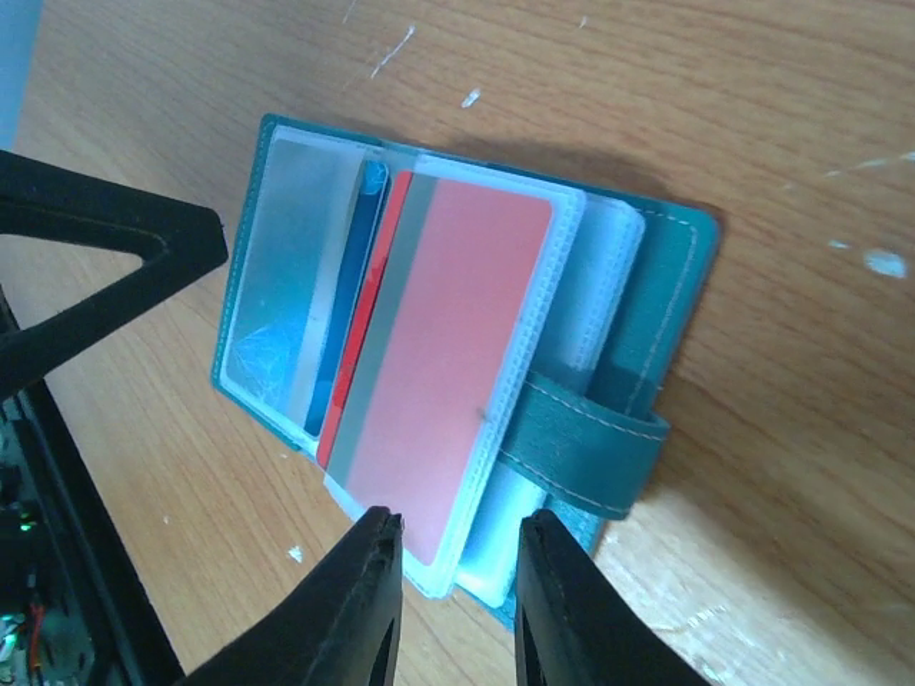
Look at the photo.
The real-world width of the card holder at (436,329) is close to 0.093 m.
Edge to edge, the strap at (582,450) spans 0.020 m.
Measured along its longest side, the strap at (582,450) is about 0.029 m.
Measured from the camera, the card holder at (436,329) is 0.132 m away.
